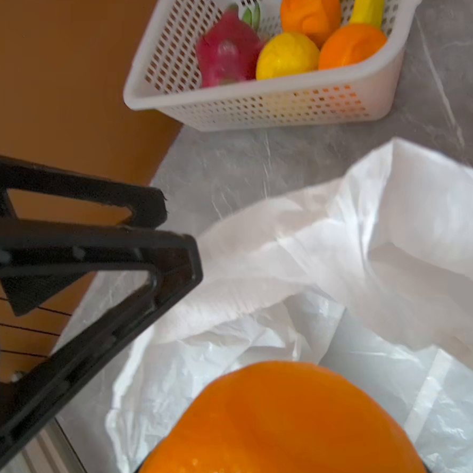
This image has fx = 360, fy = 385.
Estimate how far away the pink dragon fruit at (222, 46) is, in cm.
42.0
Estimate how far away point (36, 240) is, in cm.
8.2
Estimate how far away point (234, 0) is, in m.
0.535
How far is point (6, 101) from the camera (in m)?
0.431
